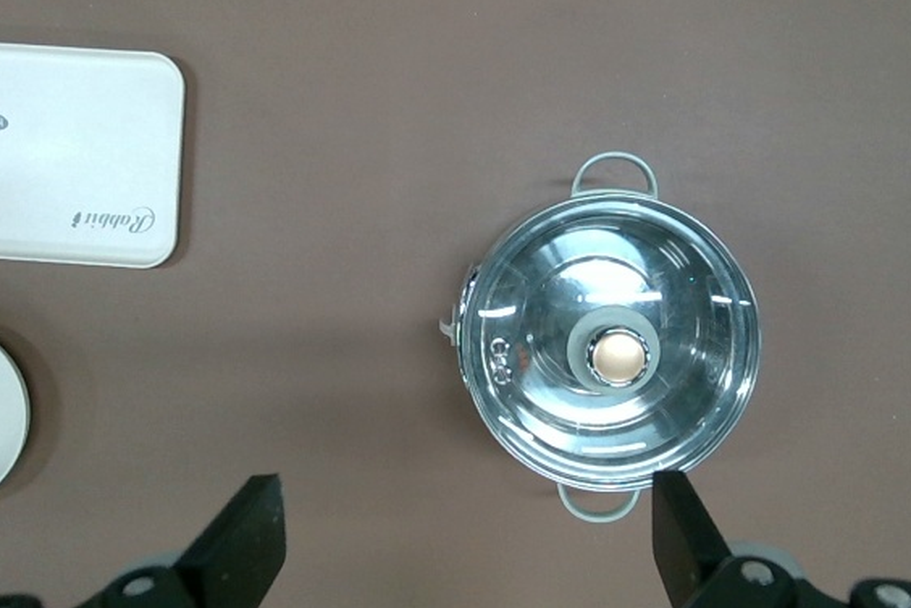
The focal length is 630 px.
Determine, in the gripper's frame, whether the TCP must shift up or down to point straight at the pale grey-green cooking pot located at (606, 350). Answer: down
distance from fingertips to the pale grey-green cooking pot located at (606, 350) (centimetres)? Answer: 29.9
